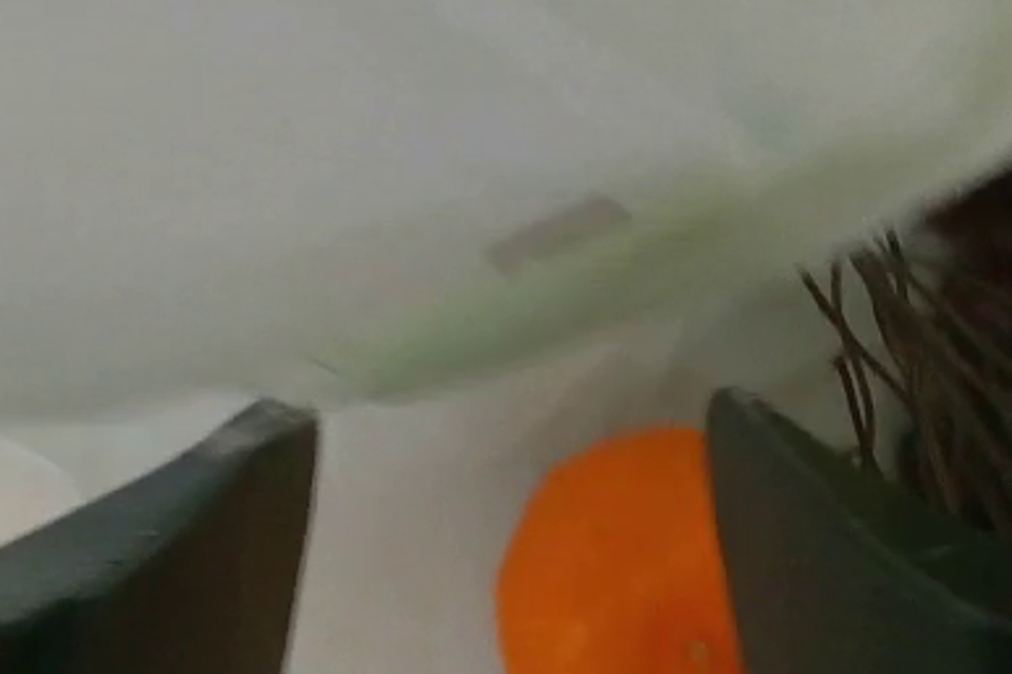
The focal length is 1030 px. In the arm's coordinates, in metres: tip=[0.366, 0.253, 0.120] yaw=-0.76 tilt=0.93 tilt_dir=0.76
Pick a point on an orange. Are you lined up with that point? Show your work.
Orange: pixel (617, 633)
Spot straight below the gripper: (474, 363)
Gap right in the picture: about 0.026 m
Gap up in the picture: about -0.051 m
Picture right, in the arm's axes = (cos(yaw), sin(yaw)) = (cos(-0.76), sin(-0.76)) = (0.725, -0.689)
Picture up, in the arm's axes = (-sin(yaw), cos(yaw)) = (0.689, 0.725)
Move = gap right * picture right + gap up * picture up = 0.026 * (0.725, -0.689) + (-0.051) * (0.689, 0.725) = (-0.016, -0.055) m
Goal = tip + move = (0.366, 0.253) + (-0.016, -0.055) = (0.350, 0.198) m
Distance to move = sqrt((-0.016)^2 + (-0.055)^2) = 0.057 m
Lined up (within 0.02 m)? 0.057 >= 0.02, so no
